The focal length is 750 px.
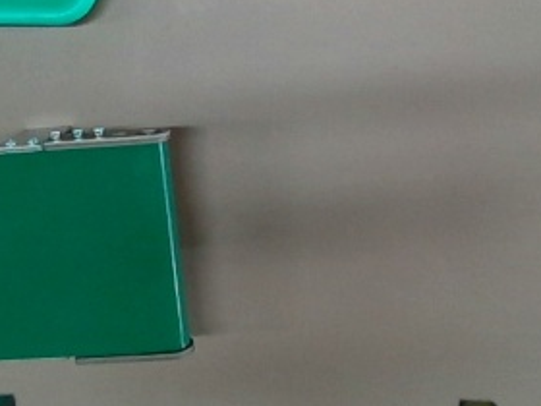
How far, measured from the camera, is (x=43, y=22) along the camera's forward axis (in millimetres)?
515

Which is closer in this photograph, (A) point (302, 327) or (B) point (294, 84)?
(B) point (294, 84)

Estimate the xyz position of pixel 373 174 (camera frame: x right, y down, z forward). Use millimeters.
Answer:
(78, -22, 561)

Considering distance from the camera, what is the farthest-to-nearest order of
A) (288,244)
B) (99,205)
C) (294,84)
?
(288,244), (294,84), (99,205)

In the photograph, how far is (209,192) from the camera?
1.874 feet

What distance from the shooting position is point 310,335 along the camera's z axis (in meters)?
0.604

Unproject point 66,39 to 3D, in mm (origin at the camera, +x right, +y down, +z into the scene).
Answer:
(-148, -119, 541)

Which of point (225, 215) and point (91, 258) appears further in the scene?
point (225, 215)

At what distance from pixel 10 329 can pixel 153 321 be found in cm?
10.0

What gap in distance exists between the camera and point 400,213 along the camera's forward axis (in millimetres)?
569

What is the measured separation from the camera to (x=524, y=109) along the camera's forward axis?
54.1 cm

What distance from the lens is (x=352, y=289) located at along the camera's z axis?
0.590m

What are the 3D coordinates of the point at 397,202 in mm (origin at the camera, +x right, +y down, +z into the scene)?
(96, -1, 567)

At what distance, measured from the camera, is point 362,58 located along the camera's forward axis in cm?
53.5

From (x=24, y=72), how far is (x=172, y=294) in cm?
19.7

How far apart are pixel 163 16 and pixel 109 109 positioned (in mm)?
80

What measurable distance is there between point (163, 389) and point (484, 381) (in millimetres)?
260

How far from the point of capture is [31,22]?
516mm

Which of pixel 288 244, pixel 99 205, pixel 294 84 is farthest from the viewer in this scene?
pixel 288 244

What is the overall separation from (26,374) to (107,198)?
207 millimetres

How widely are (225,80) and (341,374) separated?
25.4 cm

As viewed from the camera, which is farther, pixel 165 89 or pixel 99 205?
pixel 165 89

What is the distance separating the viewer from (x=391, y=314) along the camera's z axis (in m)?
0.595
